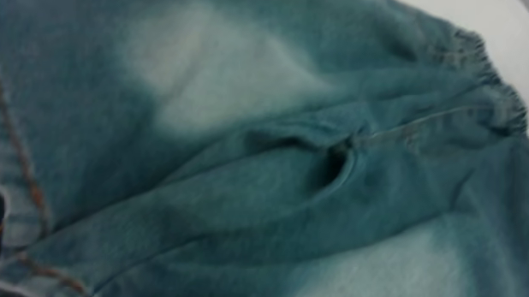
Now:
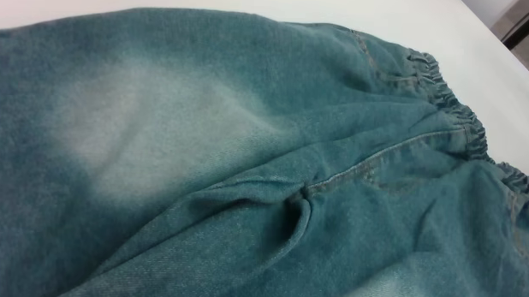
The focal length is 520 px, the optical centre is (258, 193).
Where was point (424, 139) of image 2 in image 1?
[466, 111]
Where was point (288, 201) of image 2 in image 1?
[332, 151]
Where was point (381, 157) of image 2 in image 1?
[423, 124]
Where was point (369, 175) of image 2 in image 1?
[410, 139]
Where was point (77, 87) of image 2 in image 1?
[147, 24]
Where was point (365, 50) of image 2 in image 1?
[415, 22]
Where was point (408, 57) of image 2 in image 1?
[456, 34]
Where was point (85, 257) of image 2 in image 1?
[149, 174]
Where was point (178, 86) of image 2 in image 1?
[236, 35]
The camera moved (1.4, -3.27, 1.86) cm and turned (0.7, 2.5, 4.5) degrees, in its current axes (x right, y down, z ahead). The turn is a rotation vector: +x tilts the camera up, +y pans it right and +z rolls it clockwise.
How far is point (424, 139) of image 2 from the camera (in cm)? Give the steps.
Same point in image 1: (466, 111)
Lens distortion: small
With the camera's turn undone = (466, 111) rotated by (-0.7, -2.5, -4.5) degrees = (433, 104)
Shift in y = 104 - 139 = -35 px
Pixels from centre = 104 - 193 = -89 px
Depth = (focal length * move down - pixels from centre * move ahead) / shift = (520 * (-3.27) - (-89) * 1.86) / (-35) = (-1700.4 - (-165.54)) / (-35) = -1534.86 / (-35) = 43.9 cm
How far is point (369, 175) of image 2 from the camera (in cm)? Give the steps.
Same point in image 1: (410, 139)
Lens distortion: small
With the camera's turn undone = (410, 139) rotated by (-0.7, -2.5, -4.5) degrees = (381, 135)
Shift in y = 135 - 175 = -40 px
Pixels from centre = 135 - 193 = -58 px
Depth = (focal length * move down - pixels from centre * move ahead) / shift = (520 * (-3.27) - (-58) * 1.86) / (-40) = (-1700.4 - (-107.88)) / (-40) = -1592.52 / (-40) = 39.8 cm
